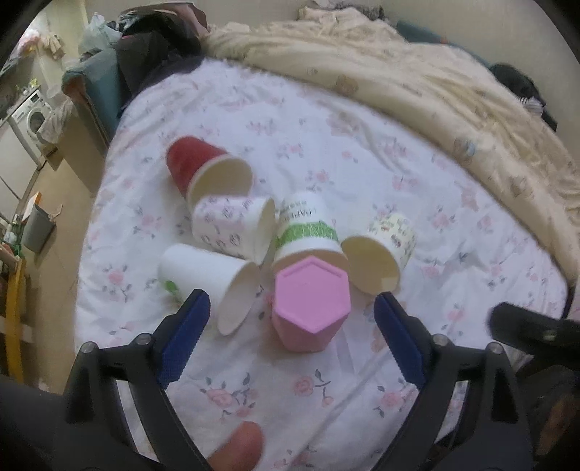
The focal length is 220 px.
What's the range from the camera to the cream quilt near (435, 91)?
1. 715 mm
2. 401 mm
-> 2. 401 mm
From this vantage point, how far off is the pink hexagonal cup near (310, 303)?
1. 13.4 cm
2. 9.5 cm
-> 1. 13.4 cm
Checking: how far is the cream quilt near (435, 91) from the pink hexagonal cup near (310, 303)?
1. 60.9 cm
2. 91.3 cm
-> 1. 60.9 cm
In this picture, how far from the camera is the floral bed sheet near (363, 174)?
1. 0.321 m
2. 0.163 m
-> 1. 0.321 m
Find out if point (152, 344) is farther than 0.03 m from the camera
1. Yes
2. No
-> 1. Yes
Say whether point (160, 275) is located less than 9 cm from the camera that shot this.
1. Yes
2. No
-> 2. No
